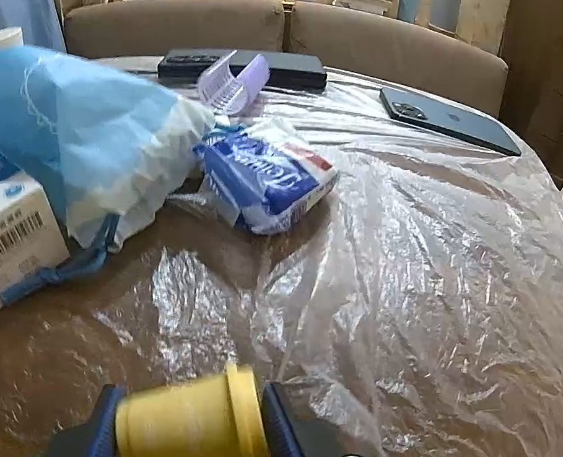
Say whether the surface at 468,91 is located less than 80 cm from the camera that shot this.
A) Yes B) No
B
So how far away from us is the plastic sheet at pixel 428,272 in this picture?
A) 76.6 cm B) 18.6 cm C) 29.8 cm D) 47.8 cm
B
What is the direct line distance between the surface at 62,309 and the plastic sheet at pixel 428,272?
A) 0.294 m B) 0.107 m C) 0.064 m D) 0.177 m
D
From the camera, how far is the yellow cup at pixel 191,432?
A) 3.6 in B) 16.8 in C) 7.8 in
A
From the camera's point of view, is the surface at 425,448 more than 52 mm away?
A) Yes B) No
A
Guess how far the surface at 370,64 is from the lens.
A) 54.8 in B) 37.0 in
A
